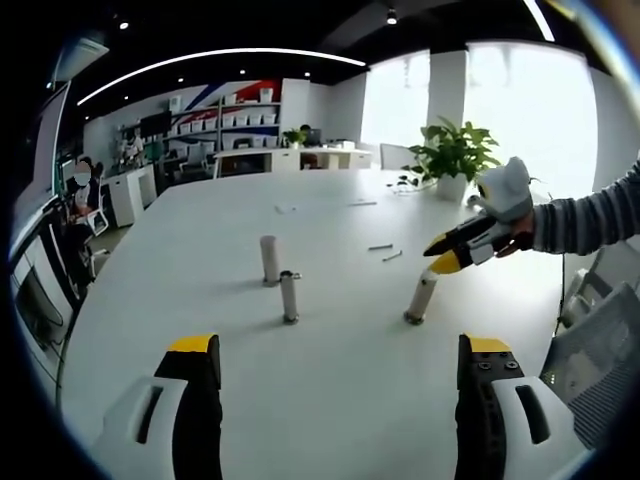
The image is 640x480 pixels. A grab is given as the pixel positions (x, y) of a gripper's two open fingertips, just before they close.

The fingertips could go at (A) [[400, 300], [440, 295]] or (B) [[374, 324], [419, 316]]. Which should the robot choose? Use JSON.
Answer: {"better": "A", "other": "misses"}

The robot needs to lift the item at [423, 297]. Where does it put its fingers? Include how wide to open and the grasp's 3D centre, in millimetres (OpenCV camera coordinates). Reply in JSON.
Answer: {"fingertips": [[401, 285], [442, 309]], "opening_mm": 57, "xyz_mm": [97, 59, 218]}

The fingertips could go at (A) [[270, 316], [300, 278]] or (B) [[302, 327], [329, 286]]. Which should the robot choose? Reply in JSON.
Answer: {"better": "A", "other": "misses"}

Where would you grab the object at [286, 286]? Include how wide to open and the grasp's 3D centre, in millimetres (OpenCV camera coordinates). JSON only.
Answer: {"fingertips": [[272, 302], [310, 291]], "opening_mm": 42, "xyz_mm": [-43, 53, 209]}

